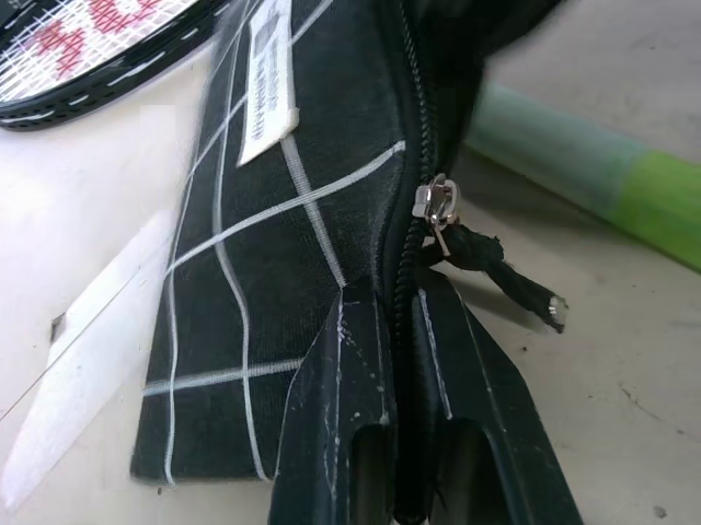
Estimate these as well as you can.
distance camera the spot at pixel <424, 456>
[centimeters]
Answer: 6.5cm
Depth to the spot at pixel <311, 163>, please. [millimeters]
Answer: 111mm
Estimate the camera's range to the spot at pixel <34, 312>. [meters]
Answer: 0.198m
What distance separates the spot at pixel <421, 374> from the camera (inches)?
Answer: 2.7in
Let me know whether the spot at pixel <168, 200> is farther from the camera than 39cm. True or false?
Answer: false
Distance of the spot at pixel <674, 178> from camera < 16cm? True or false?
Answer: true
